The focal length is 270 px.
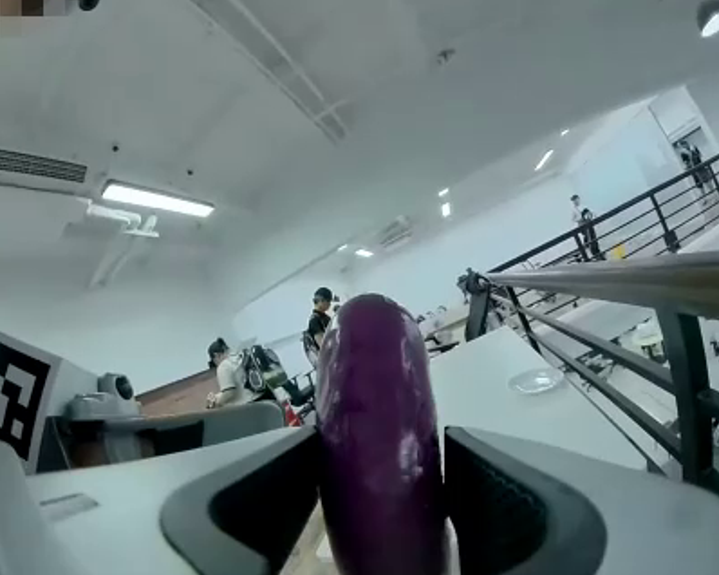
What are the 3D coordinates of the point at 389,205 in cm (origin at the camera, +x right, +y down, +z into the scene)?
(35.4, -100.9, 325.1)

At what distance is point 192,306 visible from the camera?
3707 mm

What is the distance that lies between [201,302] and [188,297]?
212mm

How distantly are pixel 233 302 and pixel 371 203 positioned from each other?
2.58 m

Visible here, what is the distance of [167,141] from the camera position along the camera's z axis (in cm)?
218.1

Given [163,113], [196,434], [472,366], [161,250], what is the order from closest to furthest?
1. [196,434]
2. [472,366]
3. [163,113]
4. [161,250]

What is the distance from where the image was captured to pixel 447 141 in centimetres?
296.0

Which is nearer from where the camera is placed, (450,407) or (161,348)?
(450,407)

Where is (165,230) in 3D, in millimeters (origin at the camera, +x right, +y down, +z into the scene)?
(-2581, -761, 3242)

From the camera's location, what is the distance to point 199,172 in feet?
9.11

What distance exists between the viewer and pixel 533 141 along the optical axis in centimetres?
265.8

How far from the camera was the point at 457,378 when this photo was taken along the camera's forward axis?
3.263 feet

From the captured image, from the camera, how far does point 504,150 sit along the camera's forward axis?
110.22 inches

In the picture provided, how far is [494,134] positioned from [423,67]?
114.2 cm

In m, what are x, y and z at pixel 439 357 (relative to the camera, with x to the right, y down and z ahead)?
(0.442, 0.387, 1.436)

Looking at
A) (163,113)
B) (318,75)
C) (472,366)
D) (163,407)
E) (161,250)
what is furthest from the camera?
(161,250)

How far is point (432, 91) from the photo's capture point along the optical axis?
2.88m

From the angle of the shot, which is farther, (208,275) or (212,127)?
(208,275)

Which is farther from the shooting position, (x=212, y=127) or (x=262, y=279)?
(x=262, y=279)

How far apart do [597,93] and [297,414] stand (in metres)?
6.46

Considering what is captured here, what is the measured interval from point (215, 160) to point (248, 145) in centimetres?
39.1

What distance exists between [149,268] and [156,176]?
4.705 ft

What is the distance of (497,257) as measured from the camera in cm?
703.3
